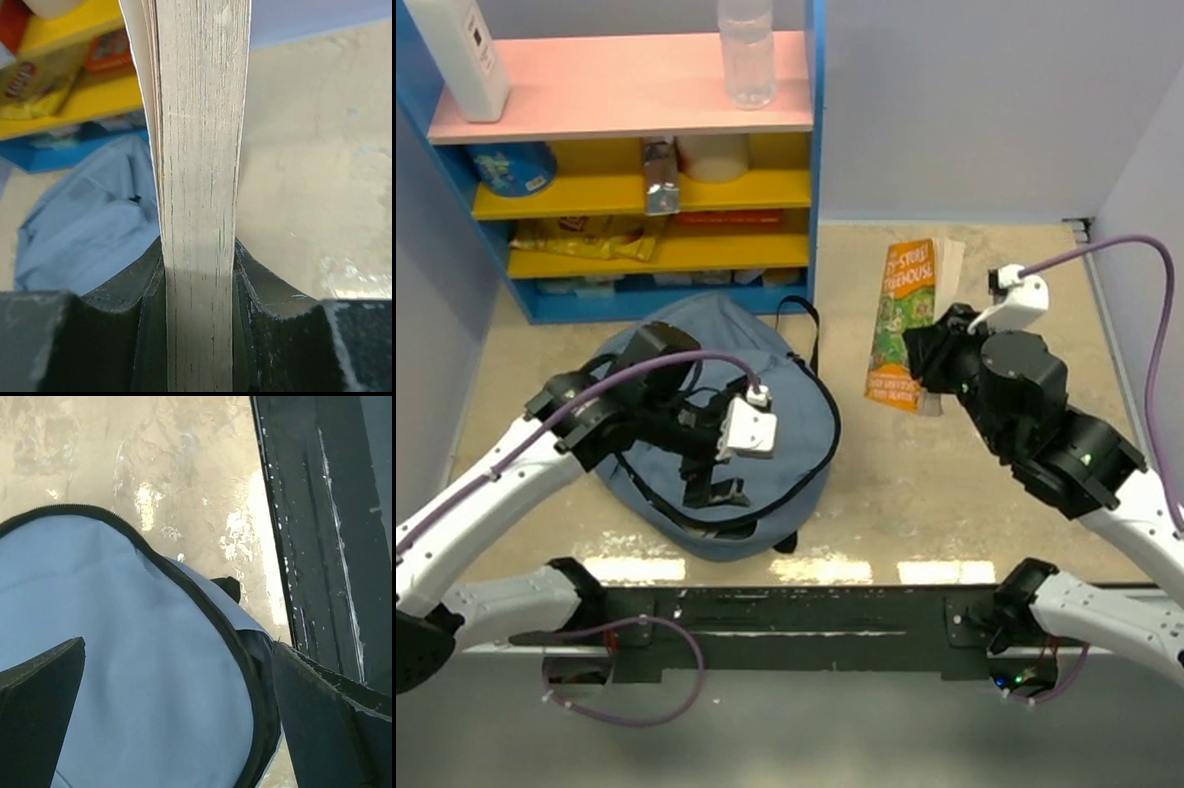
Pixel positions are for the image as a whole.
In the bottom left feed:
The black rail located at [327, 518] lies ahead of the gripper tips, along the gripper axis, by 214 millimeters.
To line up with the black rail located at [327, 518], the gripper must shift right.
